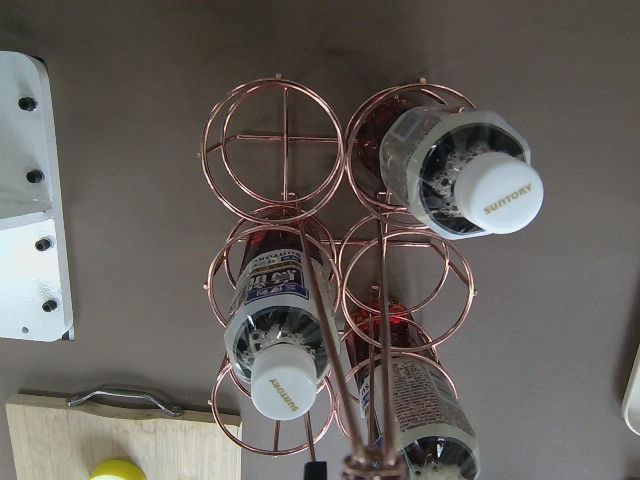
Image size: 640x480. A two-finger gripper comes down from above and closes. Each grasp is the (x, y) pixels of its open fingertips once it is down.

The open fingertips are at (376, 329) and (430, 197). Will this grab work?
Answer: No

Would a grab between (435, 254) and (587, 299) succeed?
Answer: No

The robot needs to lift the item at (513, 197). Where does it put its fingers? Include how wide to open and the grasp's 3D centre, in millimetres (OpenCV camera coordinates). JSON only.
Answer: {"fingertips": [[421, 248], [501, 107]], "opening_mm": 78, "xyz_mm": [69, -30, 231]}

